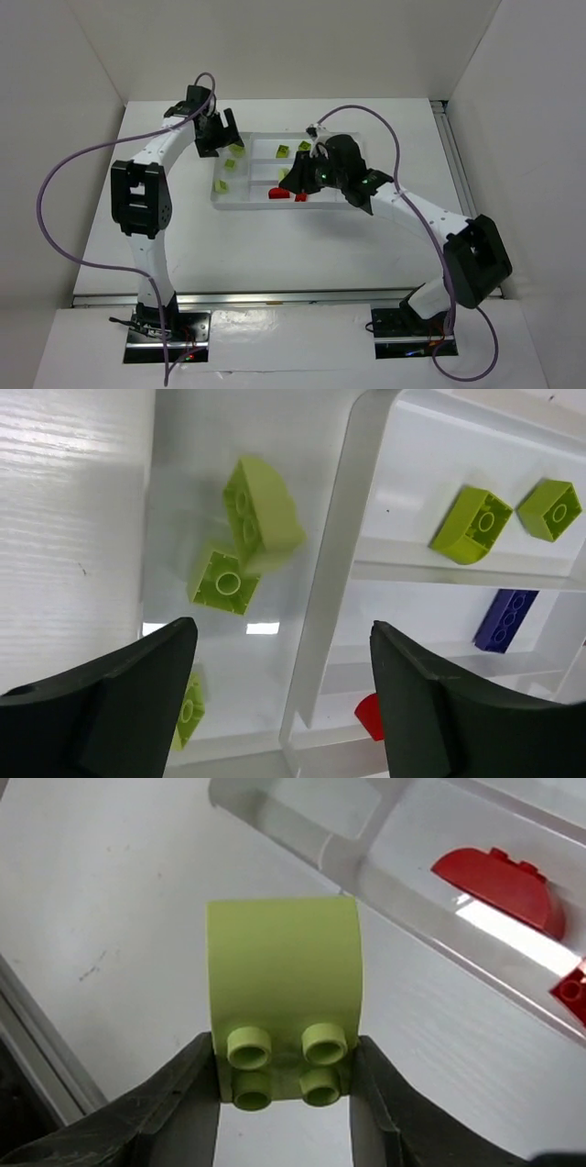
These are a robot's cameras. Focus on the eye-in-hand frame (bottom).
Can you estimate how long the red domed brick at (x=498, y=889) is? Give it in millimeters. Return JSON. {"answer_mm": 59}
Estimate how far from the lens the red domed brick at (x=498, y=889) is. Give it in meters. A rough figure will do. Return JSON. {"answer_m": 0.27}
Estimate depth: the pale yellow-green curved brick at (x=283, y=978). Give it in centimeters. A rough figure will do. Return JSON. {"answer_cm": 12}
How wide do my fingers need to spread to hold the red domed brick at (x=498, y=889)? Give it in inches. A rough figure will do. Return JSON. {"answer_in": 1}
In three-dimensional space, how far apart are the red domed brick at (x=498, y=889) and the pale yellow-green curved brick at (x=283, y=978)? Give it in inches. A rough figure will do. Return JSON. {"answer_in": 7}
